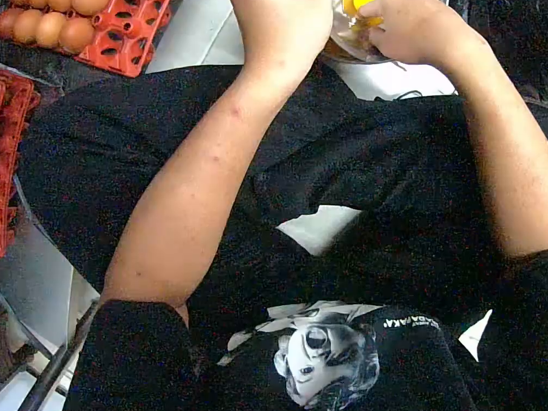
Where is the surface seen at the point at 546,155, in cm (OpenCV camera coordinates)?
(26.6, -5.5, 25.0)

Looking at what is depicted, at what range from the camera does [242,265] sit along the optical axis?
1.638 feet

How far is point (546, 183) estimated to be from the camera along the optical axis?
248mm

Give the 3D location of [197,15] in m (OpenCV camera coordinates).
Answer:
(-0.136, -0.312, 0.484)

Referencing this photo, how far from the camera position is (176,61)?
1.665 feet

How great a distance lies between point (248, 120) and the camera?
0.872 feet

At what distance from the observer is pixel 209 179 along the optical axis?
0.910 feet

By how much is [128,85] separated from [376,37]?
0.912ft

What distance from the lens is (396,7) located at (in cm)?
28.3

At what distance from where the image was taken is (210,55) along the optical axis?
0.522 m

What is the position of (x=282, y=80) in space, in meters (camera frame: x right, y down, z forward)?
(0.004, -0.099, 0.255)

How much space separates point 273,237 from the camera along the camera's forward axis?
0.521 meters

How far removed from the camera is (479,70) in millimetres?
249
